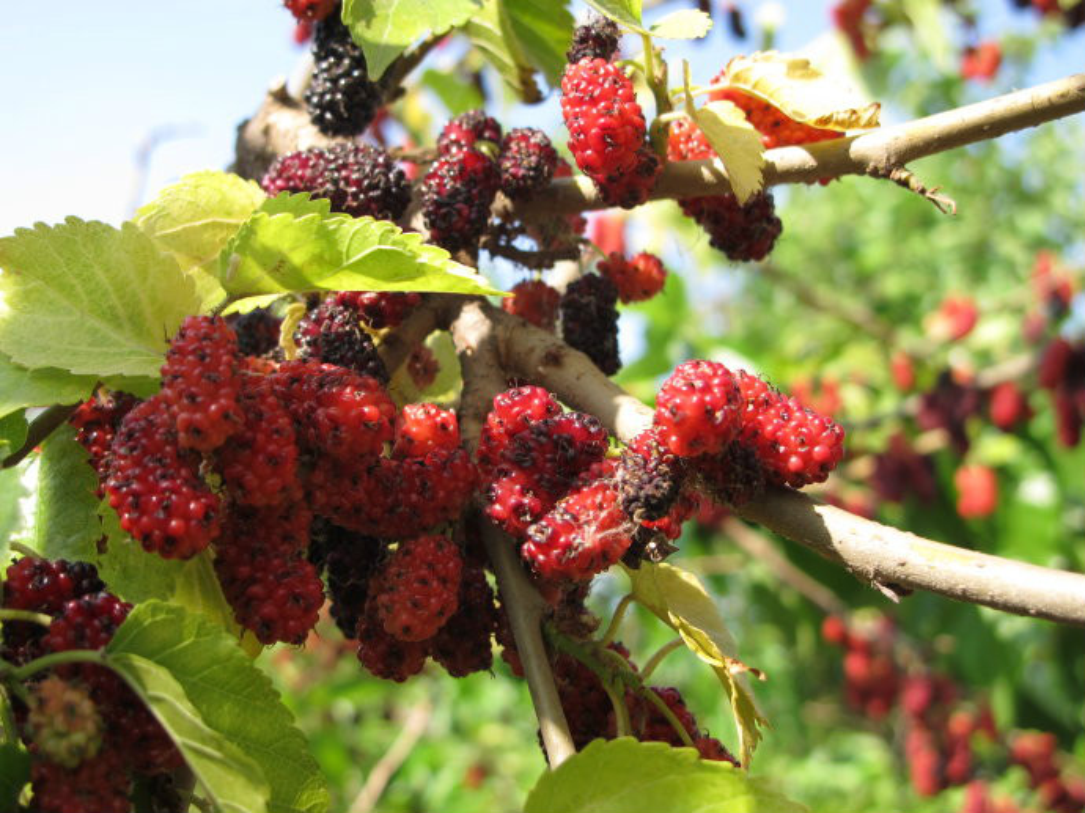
Input: How wide is the ripe mulberry at (159, 486) where the fingers would close on it?
Output: 0.5 inches
Input: Find the true width of the cluster of mulberries at (301, 483).
A: 2.7 inches B: 4.3 inches
Output: A
Input: Could you tell me how long the ripe mulberry at (159, 486) is in the real world?
A: 1.4 inches B: 0.9 inches
Output: B
